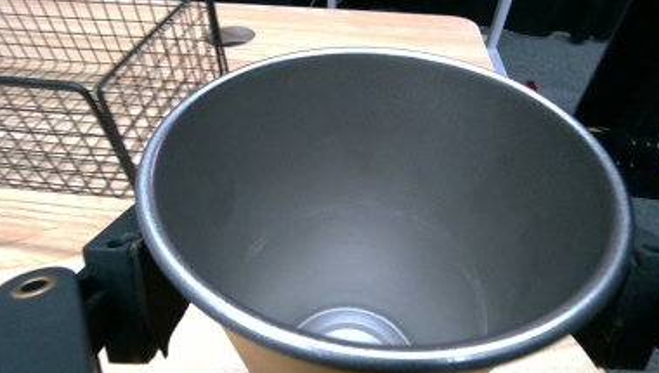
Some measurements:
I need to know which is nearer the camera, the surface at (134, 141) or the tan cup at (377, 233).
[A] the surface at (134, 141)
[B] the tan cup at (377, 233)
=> [B]
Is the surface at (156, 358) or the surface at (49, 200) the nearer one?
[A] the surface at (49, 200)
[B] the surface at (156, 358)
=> [B]
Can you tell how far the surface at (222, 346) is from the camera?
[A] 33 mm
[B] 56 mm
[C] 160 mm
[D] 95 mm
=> [C]
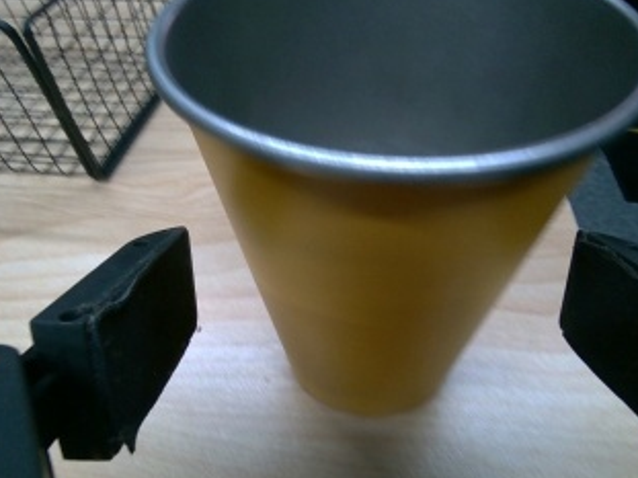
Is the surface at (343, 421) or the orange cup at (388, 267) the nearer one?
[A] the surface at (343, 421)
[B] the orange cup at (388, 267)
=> [B]
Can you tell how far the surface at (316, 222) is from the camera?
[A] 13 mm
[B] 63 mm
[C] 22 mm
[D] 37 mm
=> [B]
